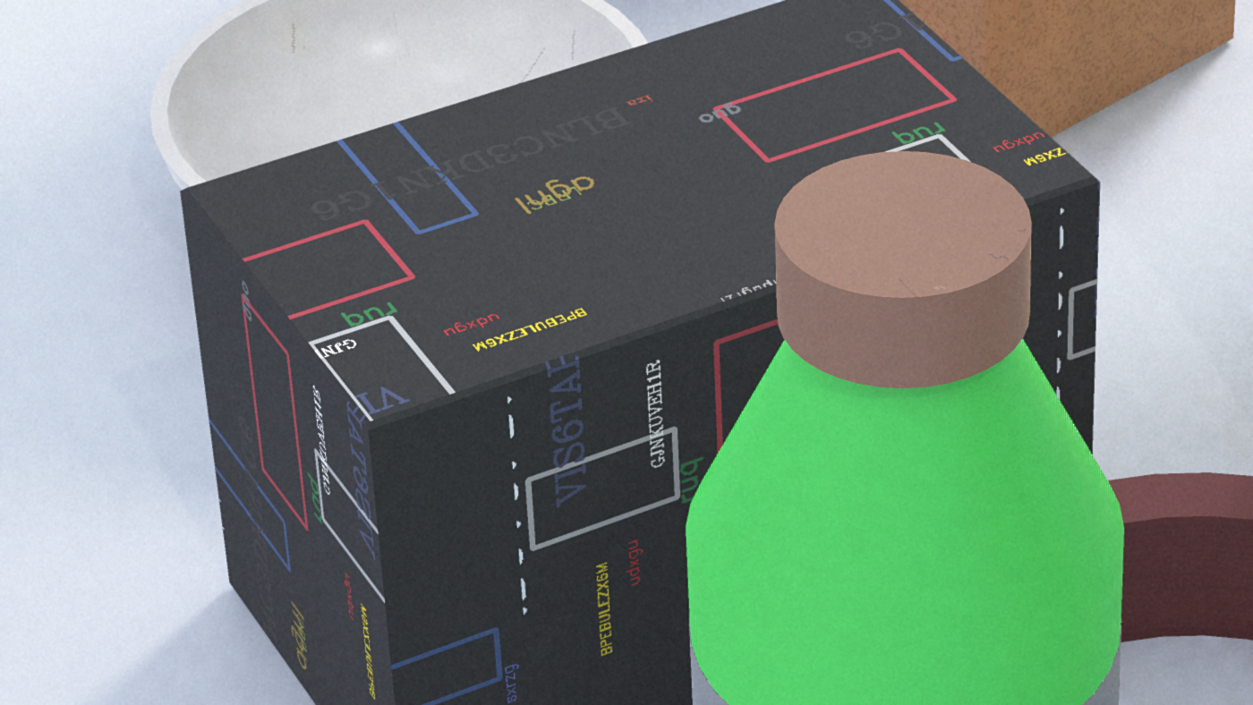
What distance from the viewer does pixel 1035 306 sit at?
644mm

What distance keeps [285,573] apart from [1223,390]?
16.8 centimetres

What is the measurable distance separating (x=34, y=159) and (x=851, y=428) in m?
0.322

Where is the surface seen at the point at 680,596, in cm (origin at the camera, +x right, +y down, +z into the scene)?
(0.8, 3.6, 64.1)

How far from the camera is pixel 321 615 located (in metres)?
0.646

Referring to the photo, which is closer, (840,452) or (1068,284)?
(840,452)

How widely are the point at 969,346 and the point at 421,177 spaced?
0.165 m

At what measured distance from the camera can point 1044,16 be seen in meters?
0.766

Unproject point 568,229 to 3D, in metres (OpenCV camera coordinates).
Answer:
(-0.008, -0.018, 0.631)

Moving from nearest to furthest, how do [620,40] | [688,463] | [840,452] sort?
[840,452], [688,463], [620,40]

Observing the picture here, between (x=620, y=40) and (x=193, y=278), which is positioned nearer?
(x=193, y=278)

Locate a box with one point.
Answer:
(556,344)

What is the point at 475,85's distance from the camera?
79.4 centimetres

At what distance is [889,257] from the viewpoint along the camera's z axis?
0.497 meters

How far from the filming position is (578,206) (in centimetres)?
63.6

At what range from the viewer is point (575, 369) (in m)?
0.608

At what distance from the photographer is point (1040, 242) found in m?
0.638

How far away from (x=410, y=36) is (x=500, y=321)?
0.192 metres
